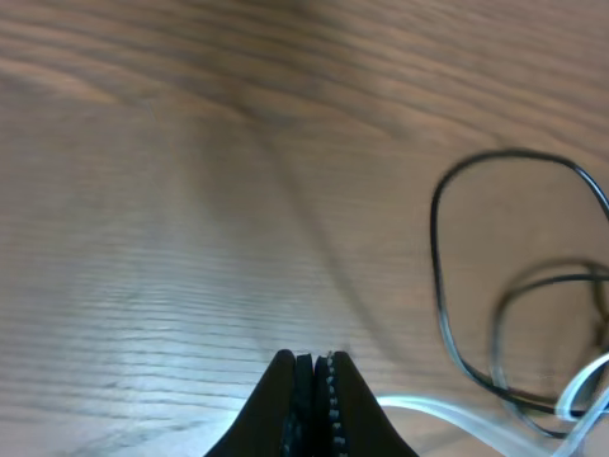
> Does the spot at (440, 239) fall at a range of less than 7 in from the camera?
No
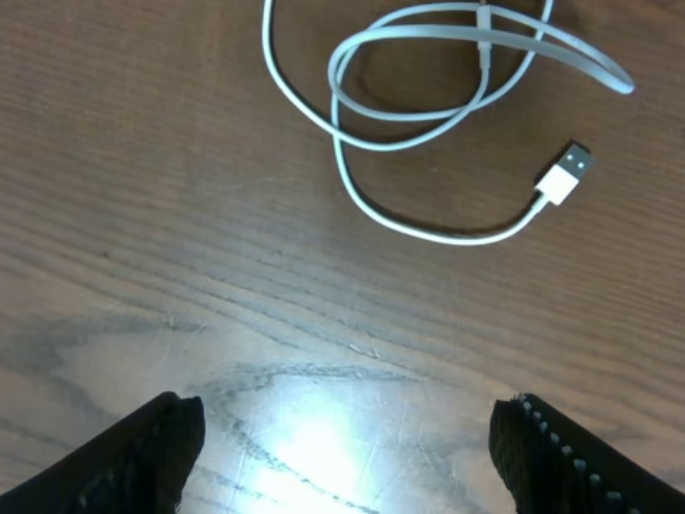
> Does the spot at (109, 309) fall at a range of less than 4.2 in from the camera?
No
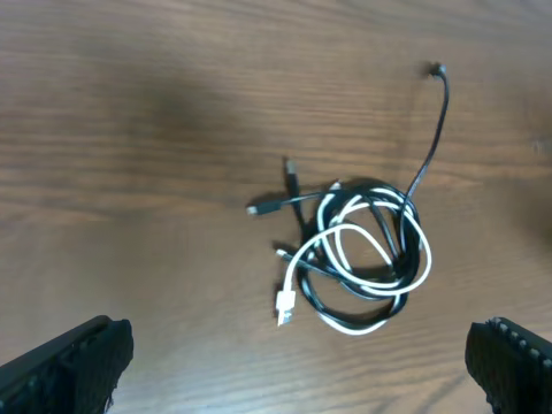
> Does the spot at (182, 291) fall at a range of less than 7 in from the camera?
No
